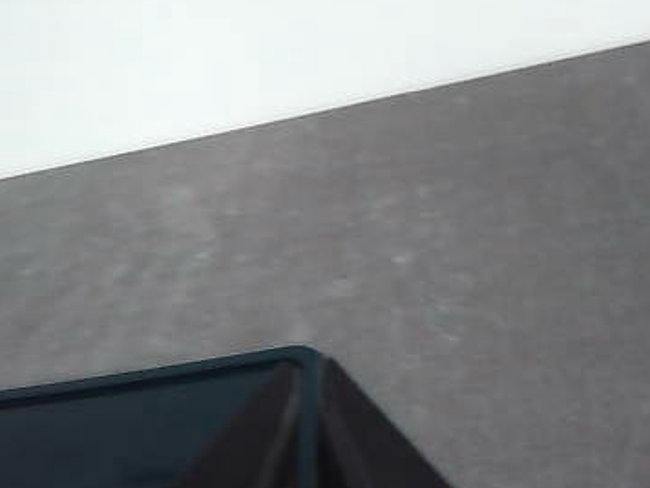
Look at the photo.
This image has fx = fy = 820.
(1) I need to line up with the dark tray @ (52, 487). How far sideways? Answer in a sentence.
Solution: Relative to the jaws, the side-to-side position of the dark tray @ (52, 487) is 129 millimetres left.
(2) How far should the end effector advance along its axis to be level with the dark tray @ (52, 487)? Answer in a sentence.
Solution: For the fingertips to be even with the dark tray @ (52, 487), the arm must advance 237 millimetres.
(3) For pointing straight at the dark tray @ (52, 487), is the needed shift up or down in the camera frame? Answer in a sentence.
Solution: In the camera picture, the jaws need to travel toward the dark tray @ (52, 487) by going down.
